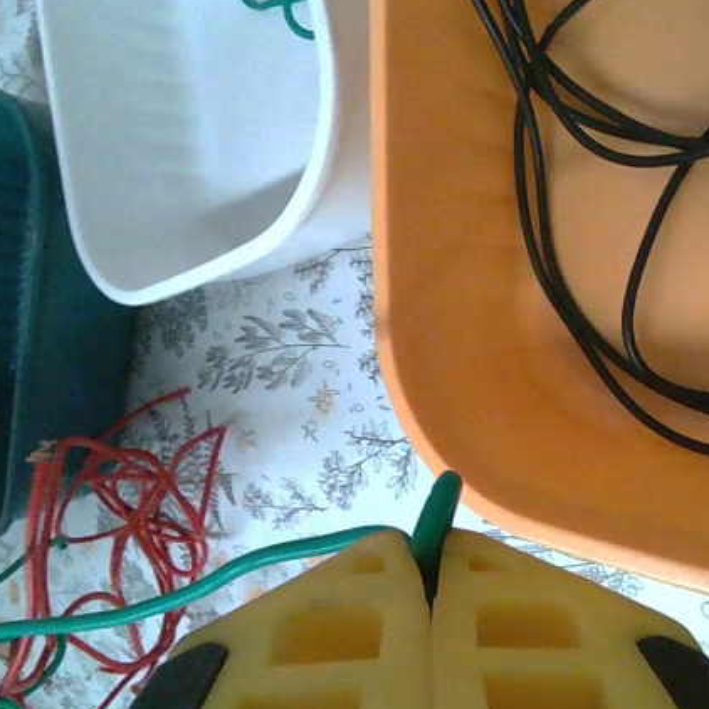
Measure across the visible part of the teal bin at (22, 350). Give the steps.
Real span ≈ 21.0 cm
Edges: (12, 519), (35, 105)
Span in the image = sqrt((35 - 12)^2 + (519 - 105)^2) = 415 px
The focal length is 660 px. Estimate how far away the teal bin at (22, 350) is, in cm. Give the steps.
Depth = focal length * real span / span in the image = 660 * 21.0 / 415 = 33.4 cm
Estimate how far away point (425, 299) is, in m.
0.18
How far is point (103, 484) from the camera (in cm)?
35.9
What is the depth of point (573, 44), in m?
0.20
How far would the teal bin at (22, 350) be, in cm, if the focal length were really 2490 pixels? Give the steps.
Depth = focal length * real span / span in the image = 2490 * 21.0 / 415 = 126.0 cm
